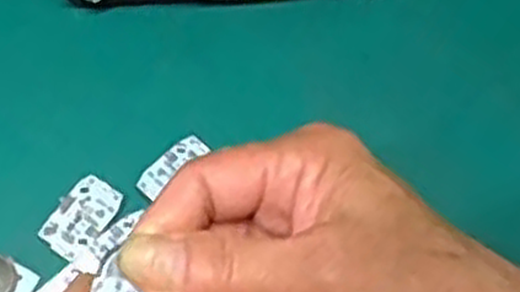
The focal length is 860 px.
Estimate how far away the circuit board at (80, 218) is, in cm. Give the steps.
Edge pixels: (107, 182), (53, 251)
True size: about 3.1 cm
Apparent size = sqrt((107 - 53)^2 + (251 - 182)^2) = 88 px
Distance from the camera = focal length * true size / apparent size = 860 * 3.1 / 88 = 30.3 cm
